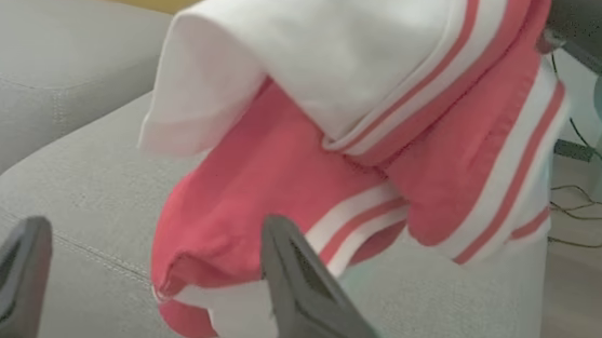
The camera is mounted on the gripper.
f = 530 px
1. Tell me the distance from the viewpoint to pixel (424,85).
Roughly 150 millimetres from the viewpoint.
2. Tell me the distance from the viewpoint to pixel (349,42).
Roughly 140 millimetres from the viewpoint.
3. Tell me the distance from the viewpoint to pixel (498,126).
Roughly 158 millimetres from the viewpoint.
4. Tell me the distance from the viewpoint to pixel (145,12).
Roughly 1163 millimetres from the viewpoint.
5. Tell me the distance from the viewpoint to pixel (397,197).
Roughly 177 millimetres from the viewpoint.
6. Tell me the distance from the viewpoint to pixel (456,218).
Roughly 165 millimetres from the viewpoint.
